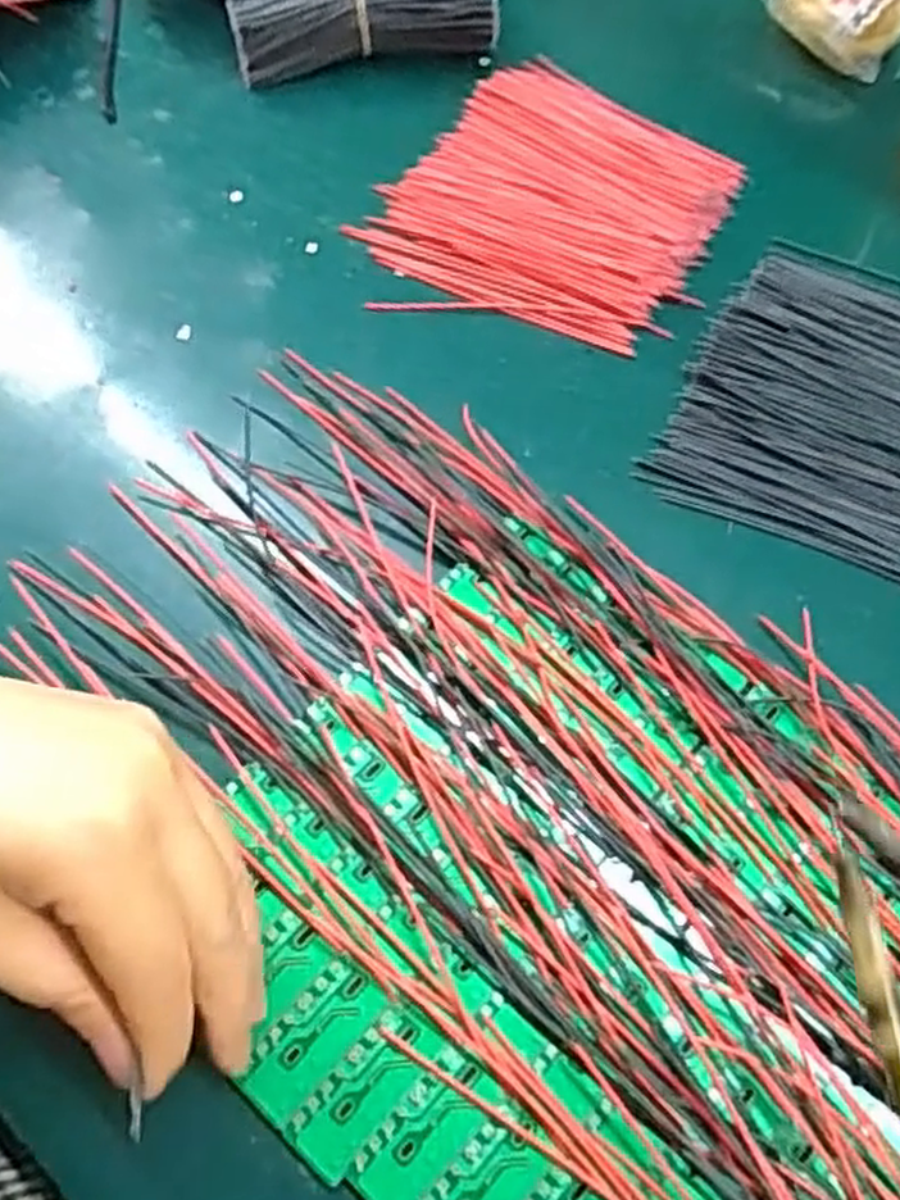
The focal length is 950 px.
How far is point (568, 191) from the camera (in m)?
0.400
